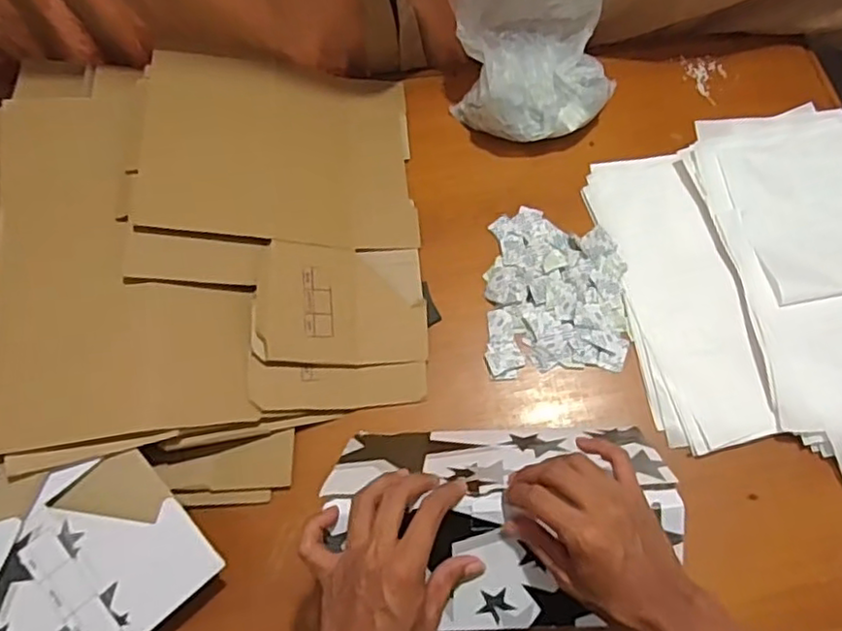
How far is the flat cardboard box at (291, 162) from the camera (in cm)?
76.9
